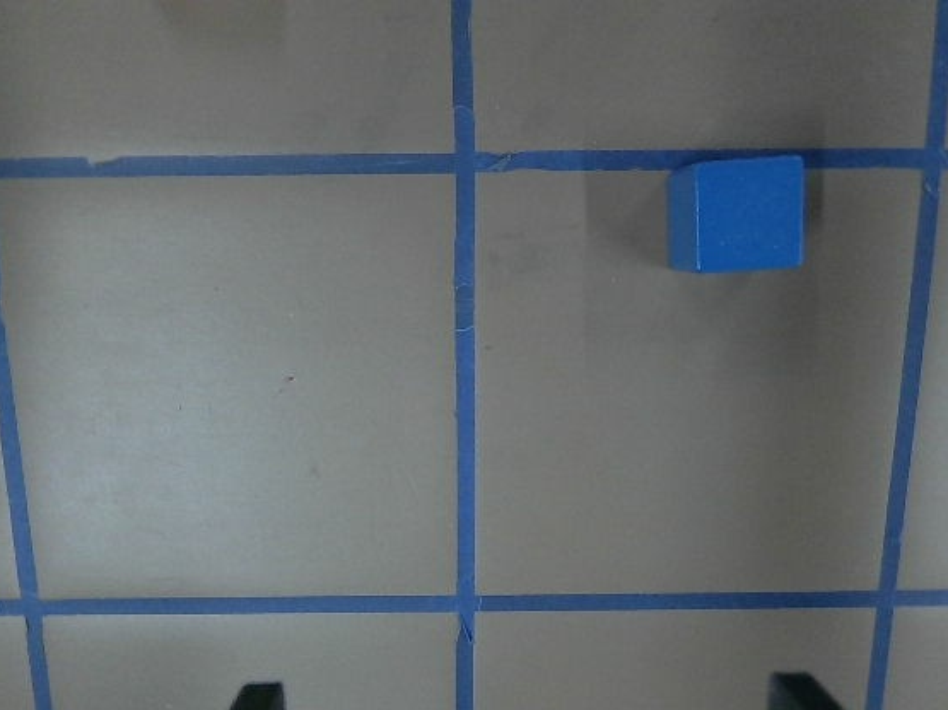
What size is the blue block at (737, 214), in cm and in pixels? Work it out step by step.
Physical span ≈ 6.2 cm
Edge pixels: (668, 219), (803, 211)
Span in the image = √((803 - 668)² + (219 - 211)²) = 135 px
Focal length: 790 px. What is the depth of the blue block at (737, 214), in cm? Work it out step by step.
Distance = focal length · physical span / span in the image = 790 · 6.2 / 135 = 36.3 cm
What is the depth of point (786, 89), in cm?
39.4
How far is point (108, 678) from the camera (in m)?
0.456
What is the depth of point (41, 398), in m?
0.423
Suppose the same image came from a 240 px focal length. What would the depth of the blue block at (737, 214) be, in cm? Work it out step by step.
Distance = focal length · physical span / span in the image = 240 · 6.2 / 135 = 11.0 cm
